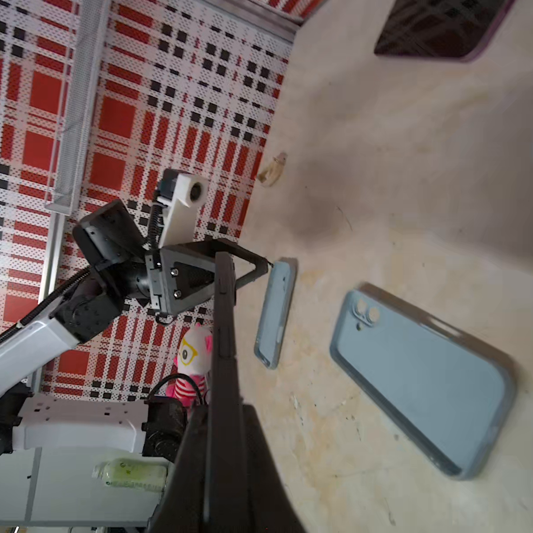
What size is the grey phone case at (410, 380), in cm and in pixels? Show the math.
Physical size ≈ 15.1 cm
Endpoints: (332, 340), (500, 426)
Apparent size = √((500 − 332)² + (426 − 340)²) = 189 px
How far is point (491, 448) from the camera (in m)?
0.173
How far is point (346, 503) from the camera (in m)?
0.264
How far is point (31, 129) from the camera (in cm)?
64.9
